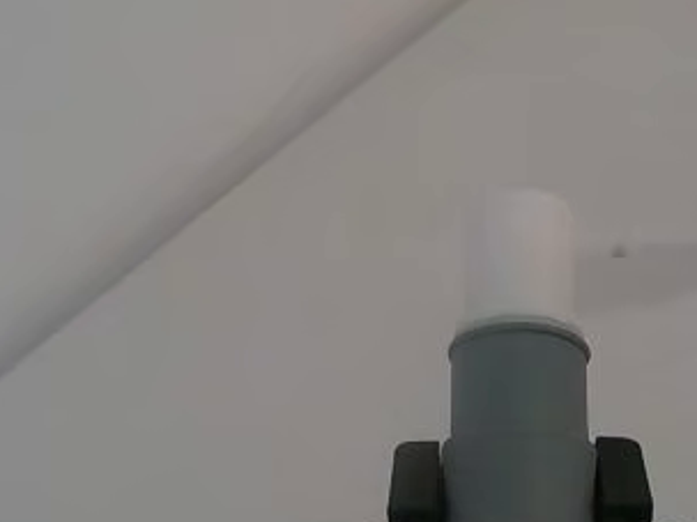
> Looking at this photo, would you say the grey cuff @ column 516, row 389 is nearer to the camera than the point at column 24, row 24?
yes
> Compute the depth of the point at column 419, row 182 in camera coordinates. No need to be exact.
Its depth is about 40 cm.
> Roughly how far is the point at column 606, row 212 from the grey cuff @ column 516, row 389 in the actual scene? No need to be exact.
Around 21 cm, point to point.
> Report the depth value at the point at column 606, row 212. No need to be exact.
It's roughly 35 cm from the lens.
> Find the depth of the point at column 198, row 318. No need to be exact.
38 cm, roughly.
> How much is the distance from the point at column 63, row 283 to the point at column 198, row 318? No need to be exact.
It's about 9 cm.
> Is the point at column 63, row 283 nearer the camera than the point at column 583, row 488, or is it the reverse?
I'd say the point at column 583, row 488.
